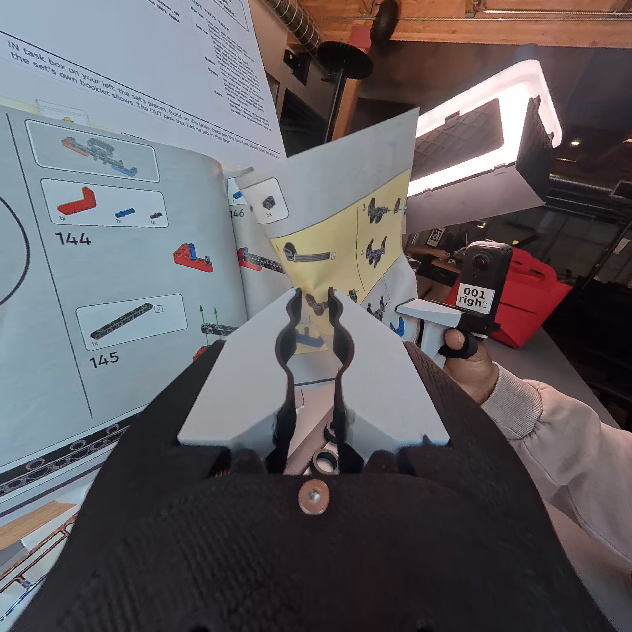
Estimate depth: point 292,440. Use m. Reply in plain English.
Its depth is about 0.41 m.
Distance of point 244,447 from the lens? Use m. Reply in plain English.
0.06 m or so.
Need to know if point 304,277 is further from the camera than point 610,105.
no
Tell me how far it is between point 244,447 and point 292,440. Use m. Reply in plain English.
Somewhere around 0.38 m.
Which is further into the scene, point 585,289 or point 494,25? Reply in plain English.
Point 585,289, by depth.
What's the depth of point 496,54 in this frame? Use m. Reply in plain English.
I'd say 2.94 m.
